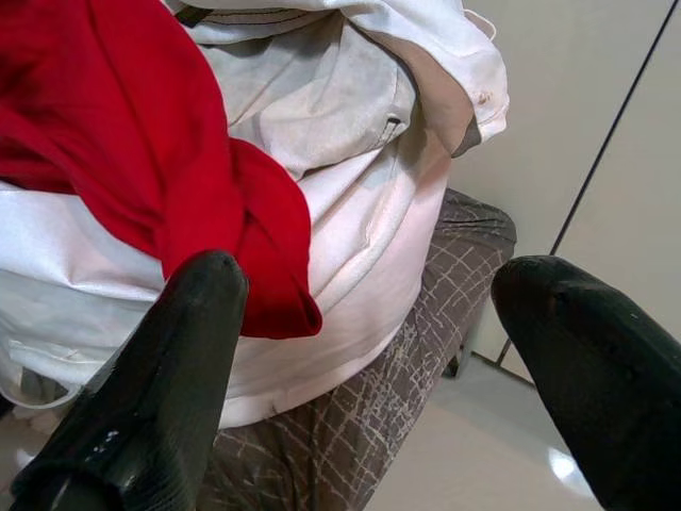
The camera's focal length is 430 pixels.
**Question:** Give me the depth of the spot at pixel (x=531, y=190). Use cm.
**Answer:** Around 47.1 cm.

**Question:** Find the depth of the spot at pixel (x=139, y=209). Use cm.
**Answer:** Somewhere near 17.3 cm.

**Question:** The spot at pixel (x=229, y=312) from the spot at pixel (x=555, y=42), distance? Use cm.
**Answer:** Around 39.6 cm.

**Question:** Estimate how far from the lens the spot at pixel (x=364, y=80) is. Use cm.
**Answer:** 22.3 cm.

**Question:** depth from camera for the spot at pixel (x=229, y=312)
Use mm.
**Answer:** Looks like 92 mm.

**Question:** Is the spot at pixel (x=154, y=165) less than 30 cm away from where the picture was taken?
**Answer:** yes

